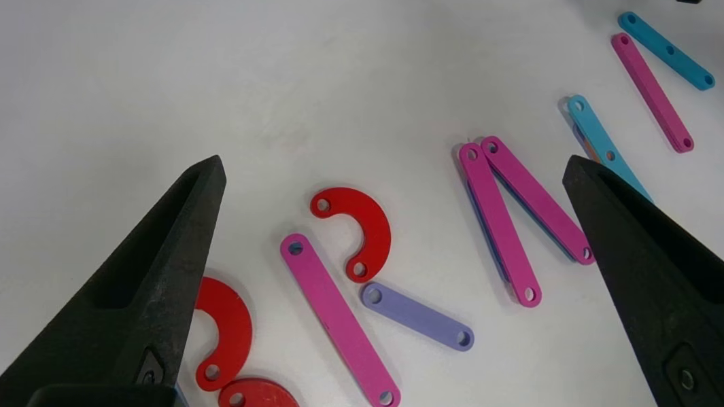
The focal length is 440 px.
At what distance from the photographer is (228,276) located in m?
0.282

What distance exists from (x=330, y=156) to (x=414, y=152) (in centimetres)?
6.5

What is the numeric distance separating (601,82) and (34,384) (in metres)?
0.446

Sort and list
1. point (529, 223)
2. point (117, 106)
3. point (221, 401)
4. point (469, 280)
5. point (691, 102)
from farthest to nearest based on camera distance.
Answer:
point (691, 102), point (529, 223), point (469, 280), point (117, 106), point (221, 401)

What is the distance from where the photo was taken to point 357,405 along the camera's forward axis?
0.287 m

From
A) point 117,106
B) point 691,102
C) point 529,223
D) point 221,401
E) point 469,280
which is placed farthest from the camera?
point 691,102

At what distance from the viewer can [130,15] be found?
0.301m

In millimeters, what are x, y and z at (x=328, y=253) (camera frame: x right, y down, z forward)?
(-23, 34, 302)

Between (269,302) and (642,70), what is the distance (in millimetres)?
389

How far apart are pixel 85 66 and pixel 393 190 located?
0.741 feet

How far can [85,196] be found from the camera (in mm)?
272

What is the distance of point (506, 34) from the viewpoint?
37.8 centimetres

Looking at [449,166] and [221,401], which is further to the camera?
[449,166]

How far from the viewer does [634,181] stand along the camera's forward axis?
371mm

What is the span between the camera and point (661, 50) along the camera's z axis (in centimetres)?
41.4

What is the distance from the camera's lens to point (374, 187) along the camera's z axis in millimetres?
320

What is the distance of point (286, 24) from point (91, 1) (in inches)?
5.28

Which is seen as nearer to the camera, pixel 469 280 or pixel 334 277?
pixel 334 277

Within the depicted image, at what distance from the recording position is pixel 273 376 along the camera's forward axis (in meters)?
0.277

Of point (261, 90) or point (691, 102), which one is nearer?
point (261, 90)

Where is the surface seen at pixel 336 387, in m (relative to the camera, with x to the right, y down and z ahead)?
(-0.017, 0.118, 0.286)

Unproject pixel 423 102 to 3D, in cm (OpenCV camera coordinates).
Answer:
(4.9, -8.0, 34.4)

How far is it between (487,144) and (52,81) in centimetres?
30.6
